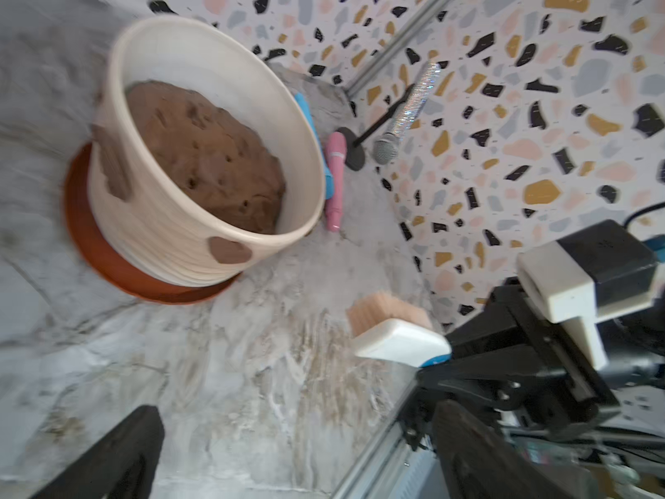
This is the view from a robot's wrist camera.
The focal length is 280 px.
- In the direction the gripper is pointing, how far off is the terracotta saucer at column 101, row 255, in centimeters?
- 19.7cm
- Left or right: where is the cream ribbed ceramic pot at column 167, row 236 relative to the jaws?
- left
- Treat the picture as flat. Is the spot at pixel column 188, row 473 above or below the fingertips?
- below
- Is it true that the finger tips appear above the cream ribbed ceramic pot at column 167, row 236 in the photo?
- no
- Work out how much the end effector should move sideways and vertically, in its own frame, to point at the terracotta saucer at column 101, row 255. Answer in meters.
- 0.204m to the left, 0.038m down
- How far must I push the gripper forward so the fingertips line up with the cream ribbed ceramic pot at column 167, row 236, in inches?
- 5.5in
